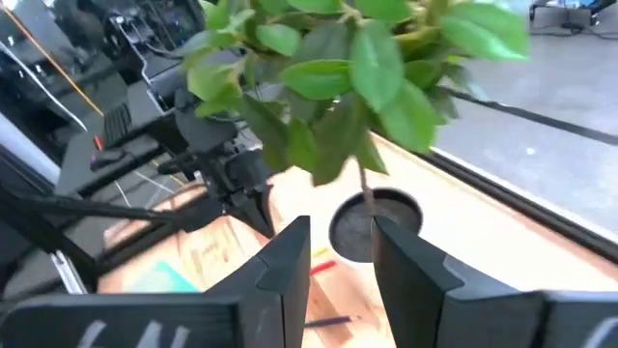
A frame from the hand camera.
What's the as-the-crow-flies distance from the spot at pixel 340,248 to the spot at pixel 397,325? I need it in inches. -> 13.0 inches
Depth to the spot at pixel 435,268, please. I need it in inches. -> 2.7 inches
How far is the spot at pixel 397,325 from where the picture was taken? I need it in inches. -> 3.3 inches
How far into the scene is the spot at pixel 317,70, counting from the camera? I need it in inches. -> 6.0 inches
From where the camera sits, does the spot at pixel 340,248 lie nearer than the spot at pixel 11,106? Yes or no? -> yes
How far away does the spot at pixel 40,81 sit from the point where this was shot? I need it in inches. -> 119.3 inches
please estimate depth for the spot at pixel 39,66
I need it in inches. -> 118.5 inches
